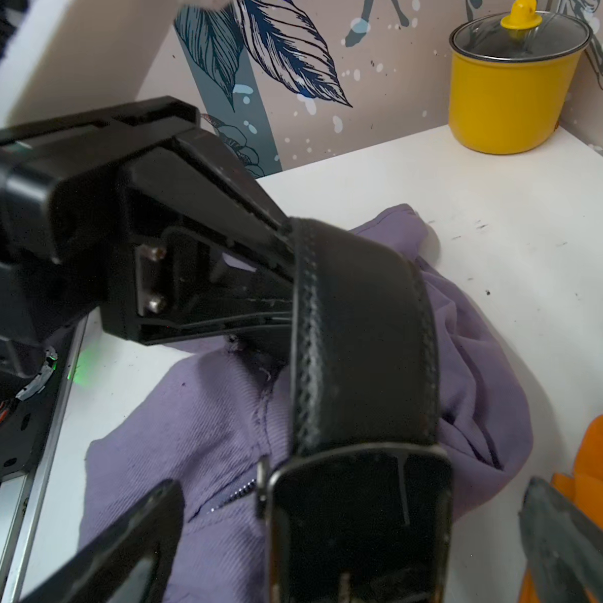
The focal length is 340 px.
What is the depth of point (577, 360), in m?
0.310
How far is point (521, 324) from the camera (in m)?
0.338
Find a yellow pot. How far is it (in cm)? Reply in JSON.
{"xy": [514, 66], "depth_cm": 41.0}
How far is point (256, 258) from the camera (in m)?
0.115
